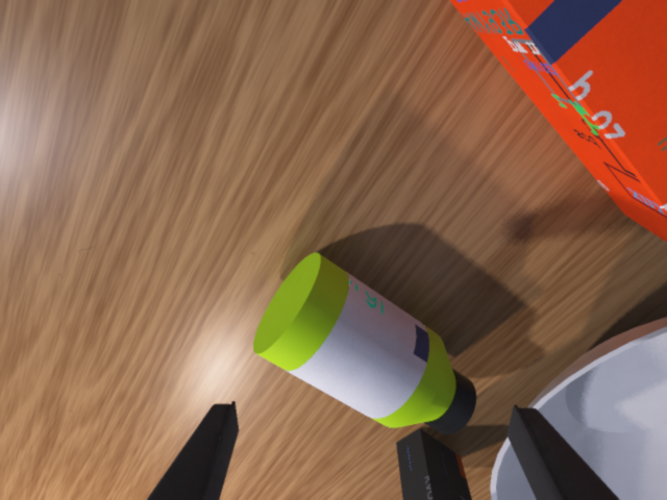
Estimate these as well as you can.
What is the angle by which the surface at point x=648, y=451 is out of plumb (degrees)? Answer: 51
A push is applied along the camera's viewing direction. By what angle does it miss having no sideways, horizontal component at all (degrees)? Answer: 29
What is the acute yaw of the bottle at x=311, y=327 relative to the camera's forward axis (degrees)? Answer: 55
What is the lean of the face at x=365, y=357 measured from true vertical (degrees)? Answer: 61
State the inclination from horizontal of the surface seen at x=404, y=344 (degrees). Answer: 60
